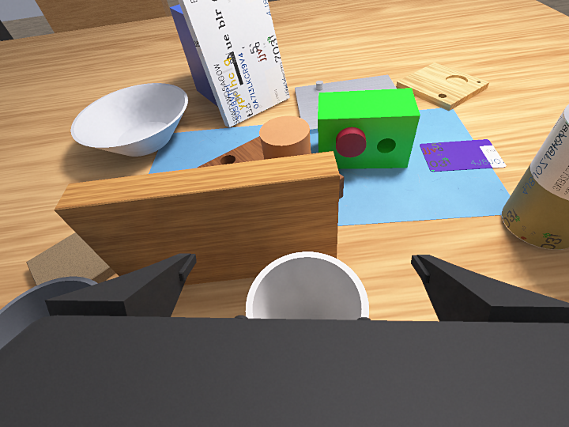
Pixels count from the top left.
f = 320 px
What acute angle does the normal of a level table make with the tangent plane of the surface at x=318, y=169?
90 deg
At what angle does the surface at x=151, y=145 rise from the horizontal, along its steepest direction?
49 deg
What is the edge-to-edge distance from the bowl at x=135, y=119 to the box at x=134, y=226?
6.1 in
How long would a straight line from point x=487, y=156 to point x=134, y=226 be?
15.6 in
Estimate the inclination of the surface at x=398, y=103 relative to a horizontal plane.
0 deg
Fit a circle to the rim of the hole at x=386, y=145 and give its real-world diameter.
0.8 in
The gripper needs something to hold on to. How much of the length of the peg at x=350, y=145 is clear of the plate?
0.4 in
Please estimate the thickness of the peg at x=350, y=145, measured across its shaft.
1.3 in
